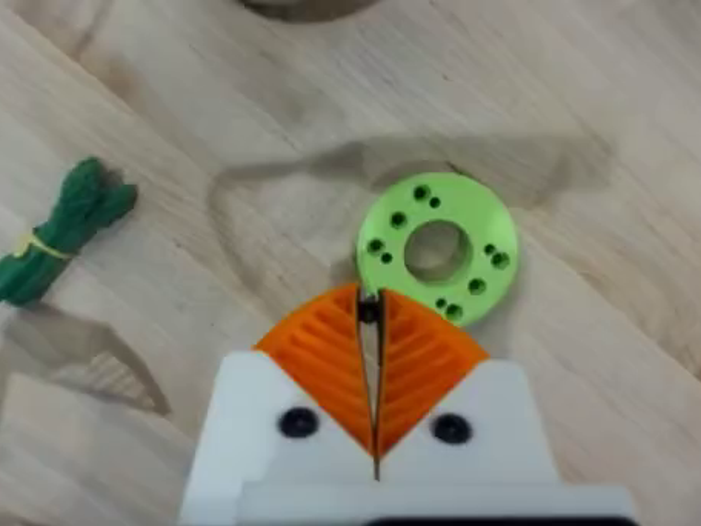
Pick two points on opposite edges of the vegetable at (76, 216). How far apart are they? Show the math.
True span ≈ 9.4 cm
Edges: (4, 302), (116, 171)
Apparent span = √((116 − 4)² + (302 − 171)²) = 172 px
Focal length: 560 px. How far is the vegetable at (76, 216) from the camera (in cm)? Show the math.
Depth = focal length × true span ÷ apparent span = 560 × 9.4 ÷ 172 = 30.6 cm
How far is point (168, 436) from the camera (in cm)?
34.7
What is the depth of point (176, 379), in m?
0.34
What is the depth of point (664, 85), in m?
0.32
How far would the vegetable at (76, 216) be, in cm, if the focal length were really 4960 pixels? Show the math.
Depth = focal length × true span ÷ apparent span = 4960 × 9.4 ÷ 172 = 271.1 cm
